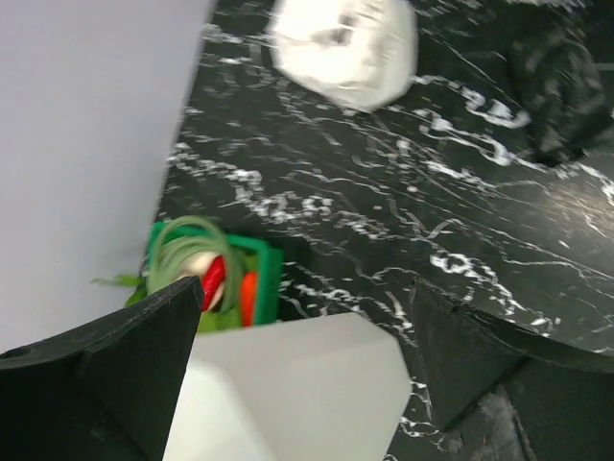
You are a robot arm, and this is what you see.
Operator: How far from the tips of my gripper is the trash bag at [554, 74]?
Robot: About 34.5 centimetres straight-line.
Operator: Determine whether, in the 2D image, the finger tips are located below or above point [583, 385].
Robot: The finger tips appear above point [583, 385] in the 2D image.
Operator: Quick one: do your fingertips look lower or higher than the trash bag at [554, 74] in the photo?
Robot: The fingertips are lower in the photo.
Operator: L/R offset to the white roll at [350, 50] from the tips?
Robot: Maybe 4.4 centimetres to the right.
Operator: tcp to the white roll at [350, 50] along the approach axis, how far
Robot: Around 31.6 centimetres to go.
